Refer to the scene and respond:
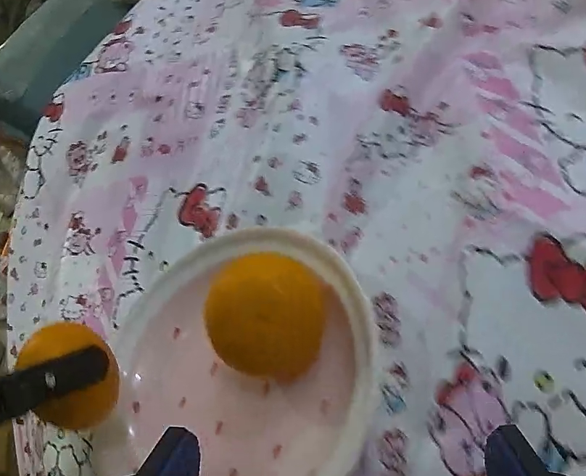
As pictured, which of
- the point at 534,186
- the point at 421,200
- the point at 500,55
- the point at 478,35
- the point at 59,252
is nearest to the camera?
the point at 534,186

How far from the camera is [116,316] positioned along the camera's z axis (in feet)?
1.069

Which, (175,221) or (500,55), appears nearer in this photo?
(500,55)

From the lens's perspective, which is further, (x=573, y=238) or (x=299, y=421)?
(x=299, y=421)

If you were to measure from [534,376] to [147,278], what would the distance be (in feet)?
0.919

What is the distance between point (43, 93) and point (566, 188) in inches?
21.62

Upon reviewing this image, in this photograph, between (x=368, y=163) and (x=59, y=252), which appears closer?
(x=368, y=163)

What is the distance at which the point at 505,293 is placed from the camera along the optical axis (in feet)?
0.605

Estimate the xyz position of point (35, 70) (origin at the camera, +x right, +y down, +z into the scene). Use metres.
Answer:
(-0.327, -0.225, 0.473)

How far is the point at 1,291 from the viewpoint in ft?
5.458

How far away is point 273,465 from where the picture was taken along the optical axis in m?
0.212

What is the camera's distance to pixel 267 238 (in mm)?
273

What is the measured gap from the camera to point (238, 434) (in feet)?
0.770

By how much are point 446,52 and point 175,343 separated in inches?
11.14

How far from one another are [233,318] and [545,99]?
0.221 metres

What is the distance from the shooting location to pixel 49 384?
175mm

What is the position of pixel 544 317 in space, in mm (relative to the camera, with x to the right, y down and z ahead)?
(109, 31, 170)

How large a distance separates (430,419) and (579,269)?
0.096 meters

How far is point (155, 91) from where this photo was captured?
0.460m

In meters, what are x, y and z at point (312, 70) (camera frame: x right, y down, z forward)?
(0.013, -0.136, 0.343)

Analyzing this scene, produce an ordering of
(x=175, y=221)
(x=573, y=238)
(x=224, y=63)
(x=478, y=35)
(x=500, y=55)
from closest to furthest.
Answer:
(x=573, y=238), (x=500, y=55), (x=478, y=35), (x=175, y=221), (x=224, y=63)

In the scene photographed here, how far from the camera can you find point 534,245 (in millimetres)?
187

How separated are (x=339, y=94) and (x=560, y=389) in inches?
10.09
